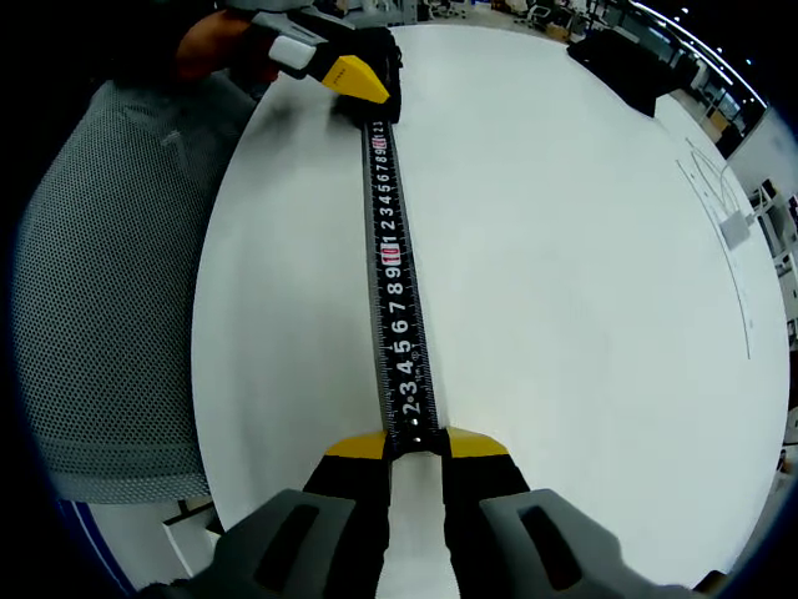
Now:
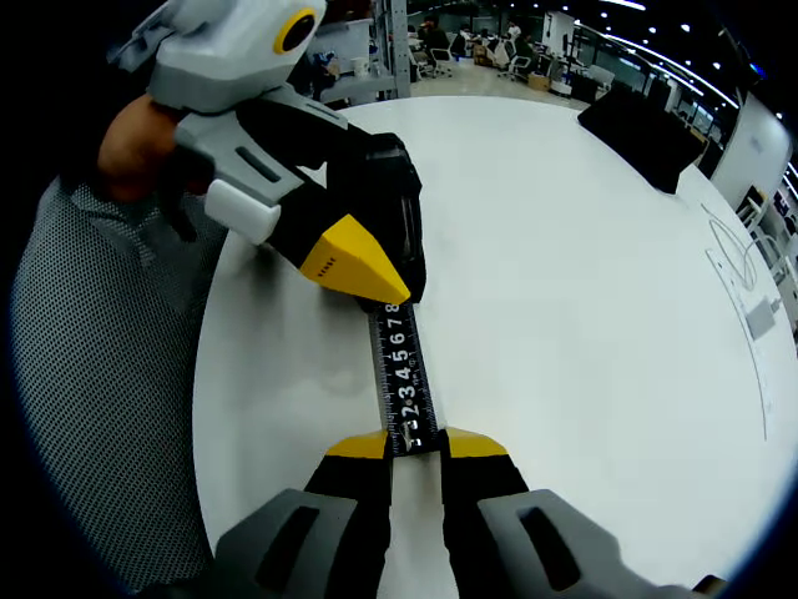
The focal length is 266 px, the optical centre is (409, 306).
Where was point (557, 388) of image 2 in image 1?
[506, 176]
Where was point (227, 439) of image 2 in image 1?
[243, 221]
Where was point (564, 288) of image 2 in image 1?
[517, 129]
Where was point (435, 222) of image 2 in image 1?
[421, 91]
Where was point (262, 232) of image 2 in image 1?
[304, 59]
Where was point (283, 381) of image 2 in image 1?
[299, 172]
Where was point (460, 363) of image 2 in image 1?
[429, 153]
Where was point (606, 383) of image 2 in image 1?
[552, 185]
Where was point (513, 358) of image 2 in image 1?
[469, 154]
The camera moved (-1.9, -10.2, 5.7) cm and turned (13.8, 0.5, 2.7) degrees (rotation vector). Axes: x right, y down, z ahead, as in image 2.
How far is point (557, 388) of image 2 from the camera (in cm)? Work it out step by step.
Same point in image 1: (506, 176)
Lens distortion: too large to triangulate
Depth ≈ 12.9 cm
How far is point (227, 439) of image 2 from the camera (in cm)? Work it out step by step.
Same point in image 1: (243, 221)
Lens distortion: too large to triangulate
Depth ≈ 12.2 cm
